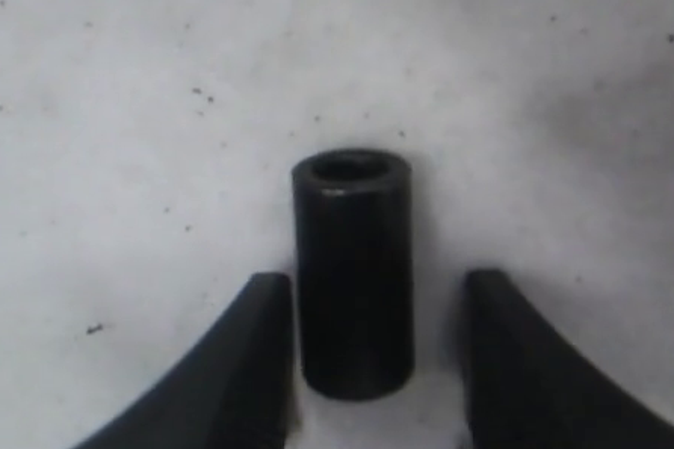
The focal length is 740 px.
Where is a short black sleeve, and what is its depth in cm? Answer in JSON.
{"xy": [352, 274], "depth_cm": 10.5}
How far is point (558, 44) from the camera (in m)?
0.107
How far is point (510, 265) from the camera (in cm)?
11.7
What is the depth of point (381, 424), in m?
0.129
